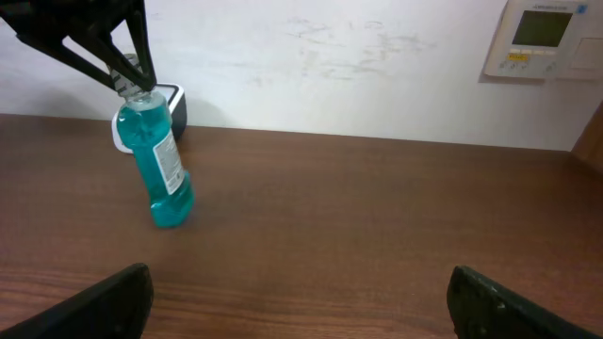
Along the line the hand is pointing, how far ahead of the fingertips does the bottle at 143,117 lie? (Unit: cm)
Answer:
19.9 centimetres
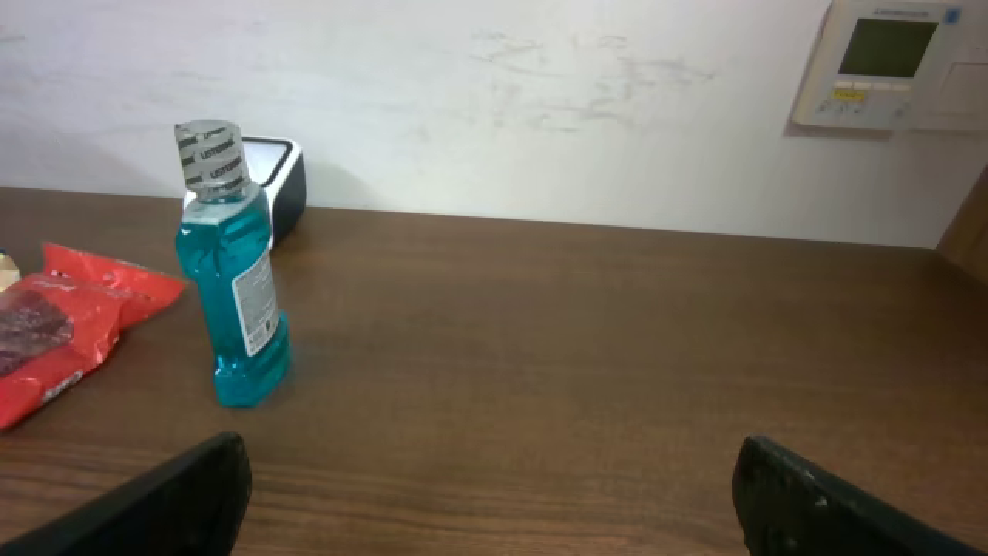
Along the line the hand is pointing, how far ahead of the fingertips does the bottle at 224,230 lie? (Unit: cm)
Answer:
18.4 centimetres
